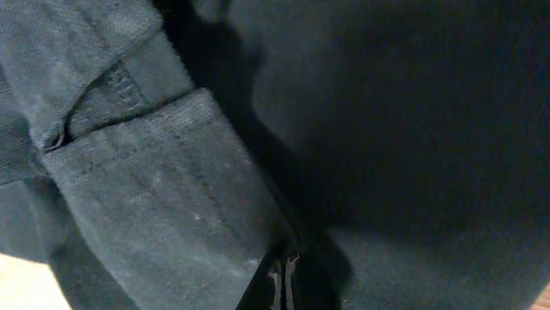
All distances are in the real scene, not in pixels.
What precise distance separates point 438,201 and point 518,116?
0.121ft

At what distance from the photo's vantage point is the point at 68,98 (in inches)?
3.42

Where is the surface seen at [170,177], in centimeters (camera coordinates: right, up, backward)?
(-3.0, -0.6, -9.3)

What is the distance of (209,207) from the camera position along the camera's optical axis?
0.10 m

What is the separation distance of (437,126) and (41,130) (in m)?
0.12

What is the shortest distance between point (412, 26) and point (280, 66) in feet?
0.15

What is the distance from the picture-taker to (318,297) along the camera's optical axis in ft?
0.22

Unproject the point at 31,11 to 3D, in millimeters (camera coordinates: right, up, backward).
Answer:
(-64, 38, -85)

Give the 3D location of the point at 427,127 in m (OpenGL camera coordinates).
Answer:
(0.051, 0.009, -0.105)

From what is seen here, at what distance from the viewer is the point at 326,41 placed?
10.8 centimetres

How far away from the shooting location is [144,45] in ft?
0.29

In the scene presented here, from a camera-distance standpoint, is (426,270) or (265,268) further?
(426,270)

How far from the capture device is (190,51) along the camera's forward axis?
114 millimetres

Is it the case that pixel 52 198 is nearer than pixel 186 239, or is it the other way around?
pixel 186 239

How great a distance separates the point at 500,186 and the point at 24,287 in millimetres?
237

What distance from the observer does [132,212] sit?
9.5 centimetres

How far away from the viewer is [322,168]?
112mm

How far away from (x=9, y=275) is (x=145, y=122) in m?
0.16

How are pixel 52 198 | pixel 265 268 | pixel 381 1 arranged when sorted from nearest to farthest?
pixel 265 268
pixel 381 1
pixel 52 198

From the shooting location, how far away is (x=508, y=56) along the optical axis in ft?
0.32

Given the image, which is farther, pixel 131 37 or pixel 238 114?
pixel 238 114

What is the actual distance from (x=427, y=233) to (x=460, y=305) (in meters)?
0.03

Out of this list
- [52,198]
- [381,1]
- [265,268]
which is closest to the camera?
[265,268]
